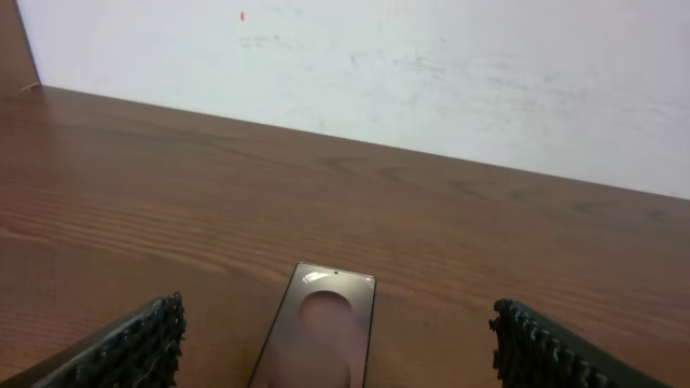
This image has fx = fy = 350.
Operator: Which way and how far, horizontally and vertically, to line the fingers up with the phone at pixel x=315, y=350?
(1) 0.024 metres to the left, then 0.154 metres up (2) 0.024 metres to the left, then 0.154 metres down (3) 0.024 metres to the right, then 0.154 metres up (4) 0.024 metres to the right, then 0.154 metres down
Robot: 2
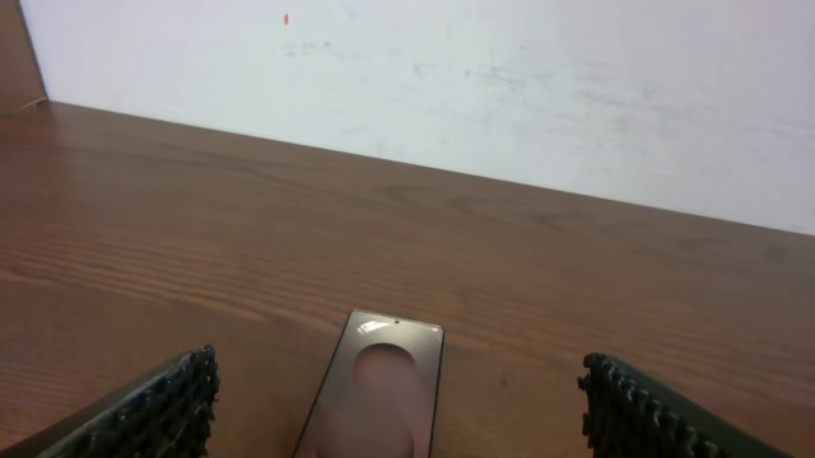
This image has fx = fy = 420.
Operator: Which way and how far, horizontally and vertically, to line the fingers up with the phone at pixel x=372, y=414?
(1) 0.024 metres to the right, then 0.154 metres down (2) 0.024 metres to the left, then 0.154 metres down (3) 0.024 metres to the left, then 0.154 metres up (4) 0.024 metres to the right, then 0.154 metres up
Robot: 2
